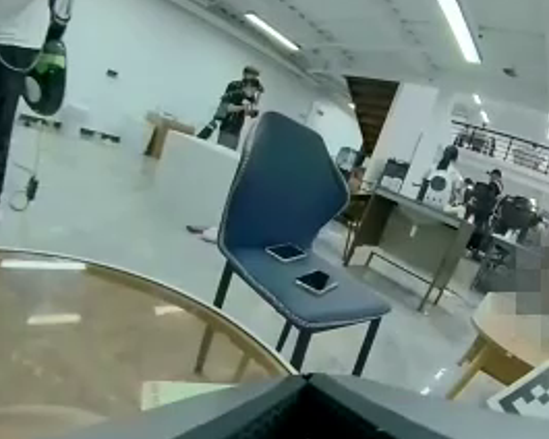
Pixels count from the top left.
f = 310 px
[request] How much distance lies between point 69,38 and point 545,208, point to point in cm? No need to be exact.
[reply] around 740 cm
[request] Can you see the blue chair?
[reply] yes
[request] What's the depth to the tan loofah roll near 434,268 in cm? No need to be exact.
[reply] The camera can't see the tan loofah roll from here.
